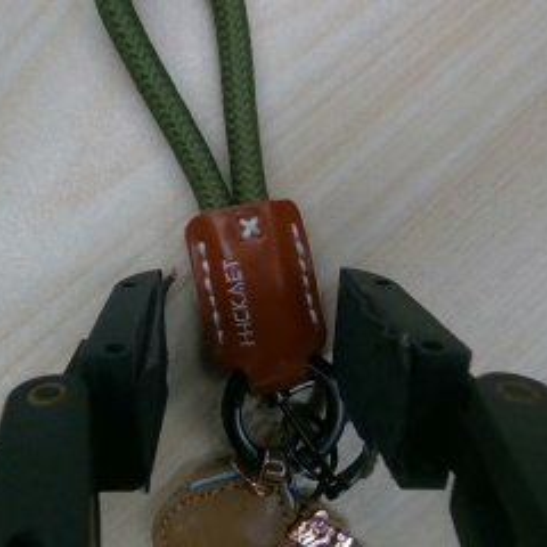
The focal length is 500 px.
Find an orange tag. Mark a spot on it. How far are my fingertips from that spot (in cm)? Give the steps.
Where the fingertips would meet: at (256, 301), depth ≈ 11.2 cm
Orange tag: at (247, 238), depth ≈ 9.8 cm
Ahead = object depth - fingertip depth = 9.8 - 11.2 = -1.4 cm
Right of the fingertips ≈ -0.3 cm
Down from the fingertips ≈ -1.3 cm
Straight-line distance = √(ahead² + right² + down²) = √((-1.4)² + (-0.3)² + (-1.3)²) = 1.9 cm
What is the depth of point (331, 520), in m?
0.110
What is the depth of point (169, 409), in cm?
11.2
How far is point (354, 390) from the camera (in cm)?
8.4
